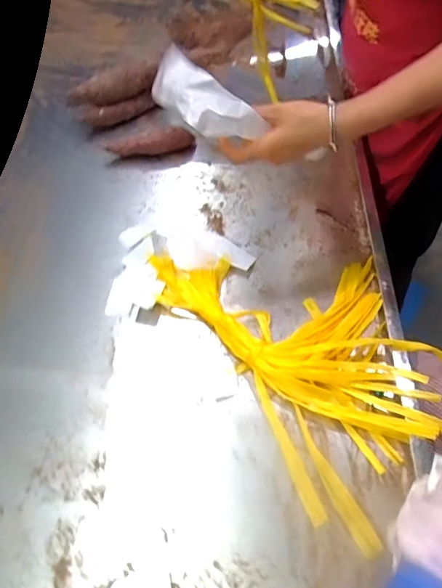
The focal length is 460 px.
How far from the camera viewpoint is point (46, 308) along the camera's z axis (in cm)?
69.8

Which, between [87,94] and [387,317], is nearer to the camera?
[387,317]

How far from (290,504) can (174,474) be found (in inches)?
5.71

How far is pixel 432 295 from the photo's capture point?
1518mm

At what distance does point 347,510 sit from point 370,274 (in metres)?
0.33

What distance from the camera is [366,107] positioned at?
1.711 feet

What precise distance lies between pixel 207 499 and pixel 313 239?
408 millimetres

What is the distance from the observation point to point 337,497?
0.53 metres

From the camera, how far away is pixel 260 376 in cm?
59.7

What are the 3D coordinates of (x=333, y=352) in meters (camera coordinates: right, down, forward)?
(0.146, 0.076, 0.597)

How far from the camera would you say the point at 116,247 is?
0.74m

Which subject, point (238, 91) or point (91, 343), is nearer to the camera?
point (91, 343)

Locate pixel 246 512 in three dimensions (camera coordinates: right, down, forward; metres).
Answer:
(0.030, 0.256, 0.537)

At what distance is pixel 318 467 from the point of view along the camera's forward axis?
550 mm

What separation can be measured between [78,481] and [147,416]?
11.4cm

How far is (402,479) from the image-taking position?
539 mm

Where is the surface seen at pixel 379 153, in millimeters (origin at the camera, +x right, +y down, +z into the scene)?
(309, -275, 896)

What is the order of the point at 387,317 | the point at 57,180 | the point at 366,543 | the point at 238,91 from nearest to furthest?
the point at 366,543, the point at 387,317, the point at 57,180, the point at 238,91

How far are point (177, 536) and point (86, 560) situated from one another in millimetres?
107

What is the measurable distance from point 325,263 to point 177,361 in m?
0.27

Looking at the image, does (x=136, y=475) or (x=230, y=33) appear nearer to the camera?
(x=136, y=475)

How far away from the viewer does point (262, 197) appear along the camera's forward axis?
30.52 inches

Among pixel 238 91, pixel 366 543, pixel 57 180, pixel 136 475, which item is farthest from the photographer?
pixel 238 91
